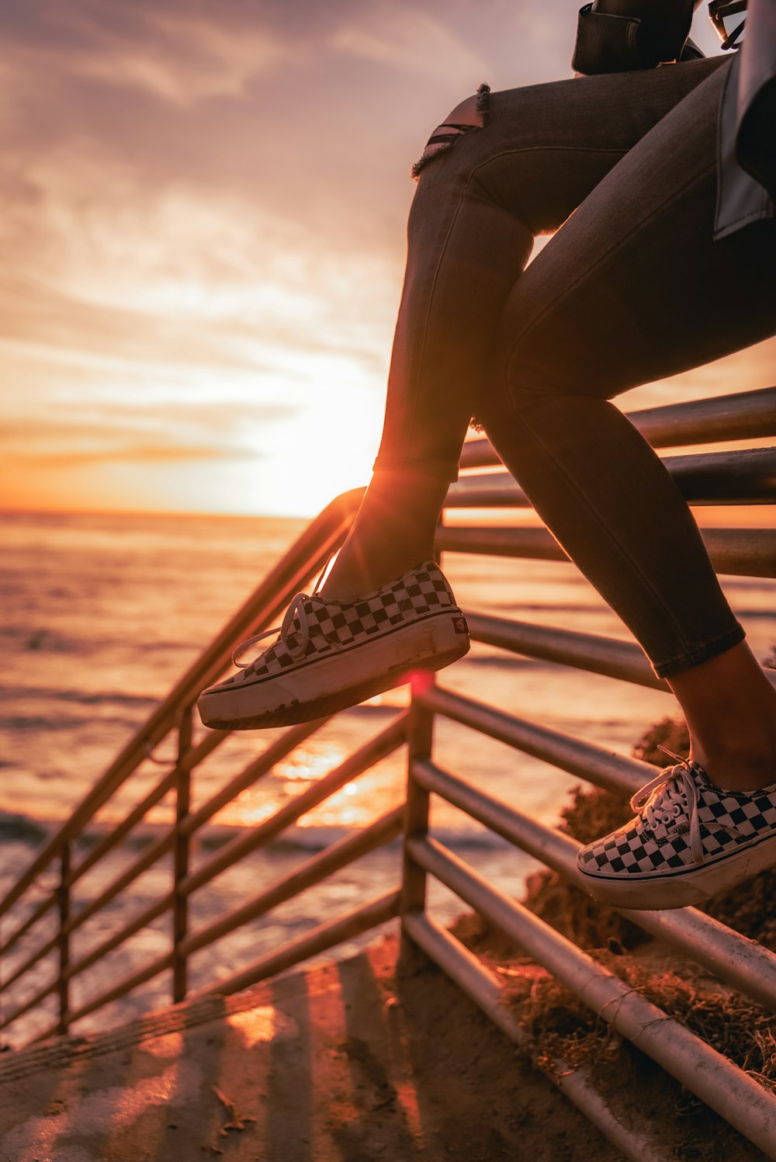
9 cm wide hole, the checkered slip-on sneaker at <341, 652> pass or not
No.
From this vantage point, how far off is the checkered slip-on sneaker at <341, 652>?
94 cm, roughly.
